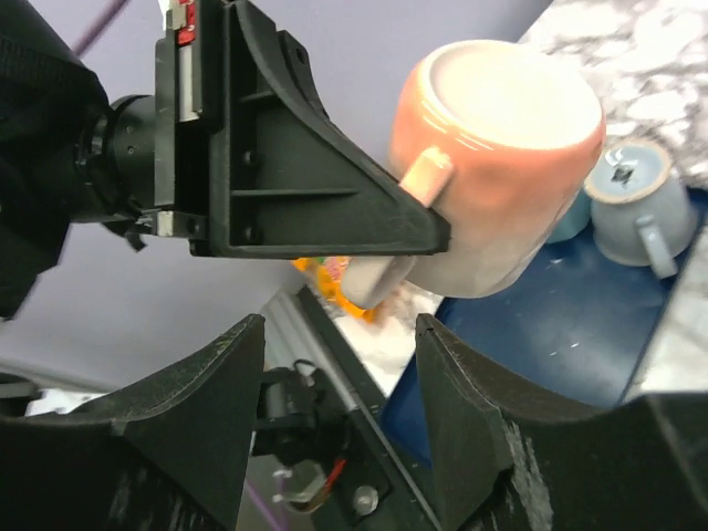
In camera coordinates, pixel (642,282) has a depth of 40.9 centimeters.
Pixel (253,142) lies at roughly 17.2 centimeters from the camera.
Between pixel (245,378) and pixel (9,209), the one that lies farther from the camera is pixel (9,209).
